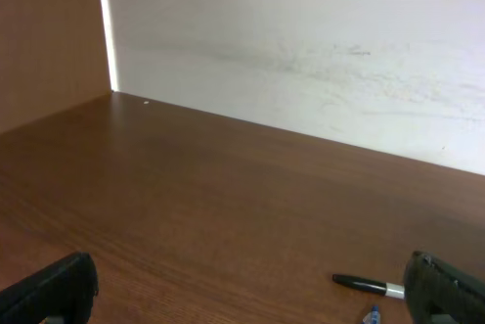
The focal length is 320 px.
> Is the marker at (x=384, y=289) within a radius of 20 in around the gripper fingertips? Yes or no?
Yes.
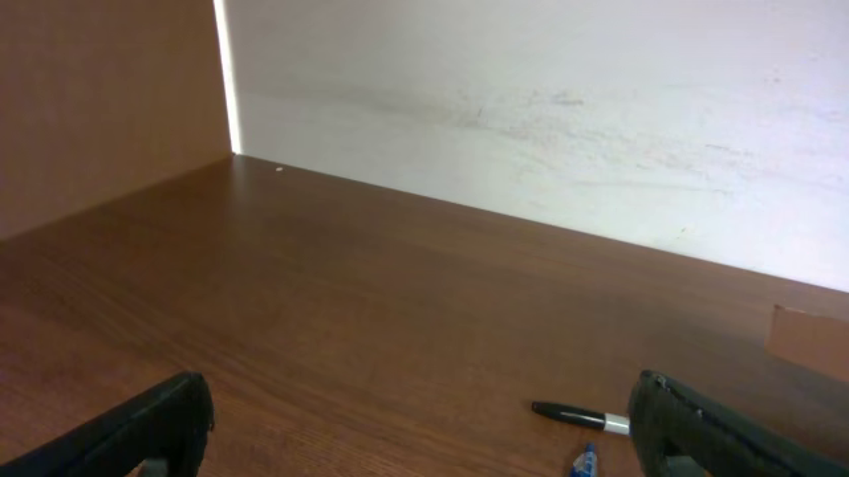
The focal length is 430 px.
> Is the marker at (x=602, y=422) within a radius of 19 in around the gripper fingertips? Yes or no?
Yes.
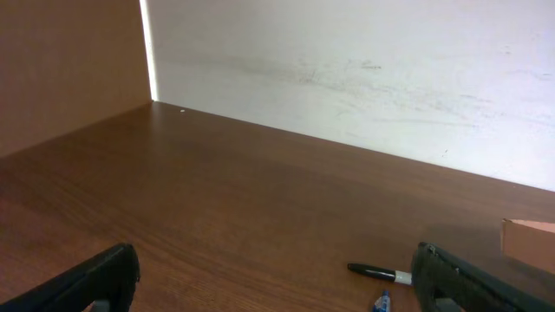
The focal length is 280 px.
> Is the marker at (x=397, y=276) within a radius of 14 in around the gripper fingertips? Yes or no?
Yes.
